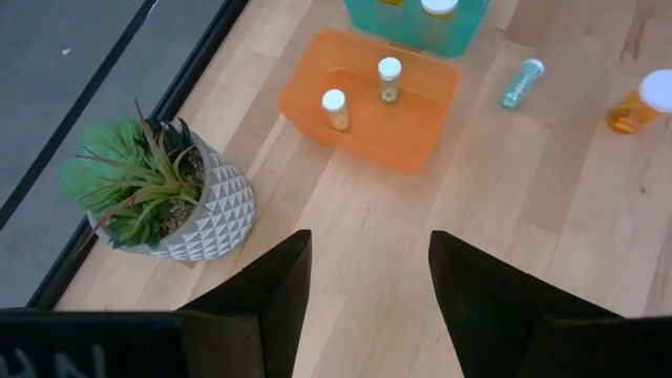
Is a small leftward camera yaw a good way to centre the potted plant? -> yes
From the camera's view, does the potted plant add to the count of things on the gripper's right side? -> no
